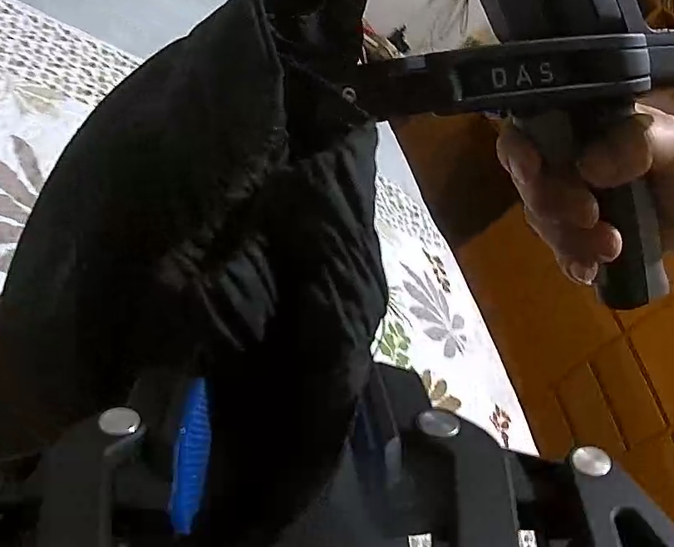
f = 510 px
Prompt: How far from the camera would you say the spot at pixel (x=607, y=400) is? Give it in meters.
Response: 1.583

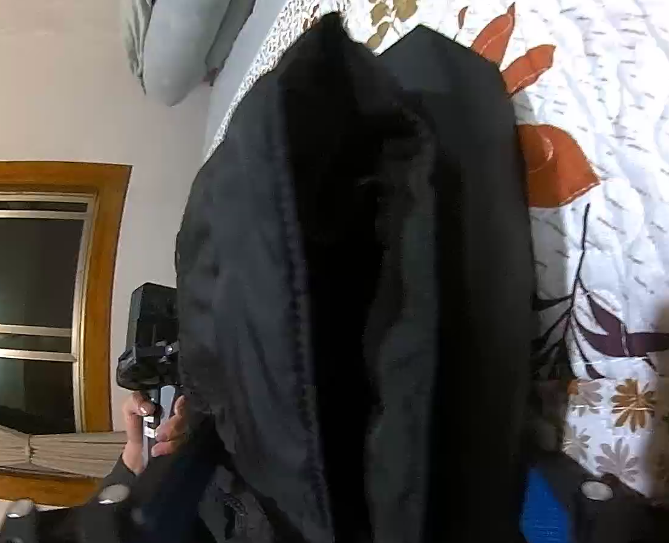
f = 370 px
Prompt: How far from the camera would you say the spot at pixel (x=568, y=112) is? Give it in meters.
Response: 0.081

